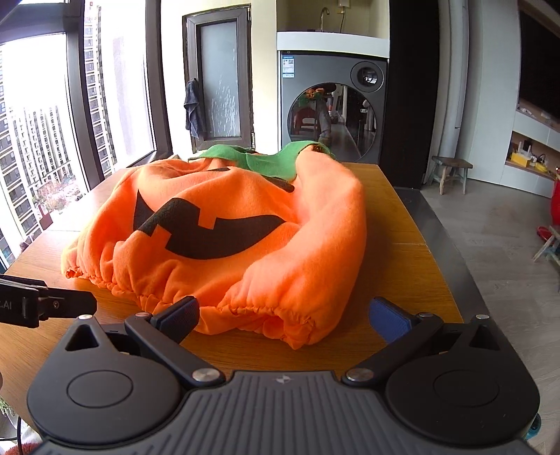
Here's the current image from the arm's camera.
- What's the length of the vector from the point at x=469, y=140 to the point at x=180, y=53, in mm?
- About 2338mm
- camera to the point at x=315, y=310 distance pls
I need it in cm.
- About 14.8cm
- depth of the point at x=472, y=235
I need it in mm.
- About 1210mm
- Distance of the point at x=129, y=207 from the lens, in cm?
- About 27.8cm
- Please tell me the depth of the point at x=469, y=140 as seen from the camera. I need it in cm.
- About 171.3cm
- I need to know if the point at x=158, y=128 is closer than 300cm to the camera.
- Yep
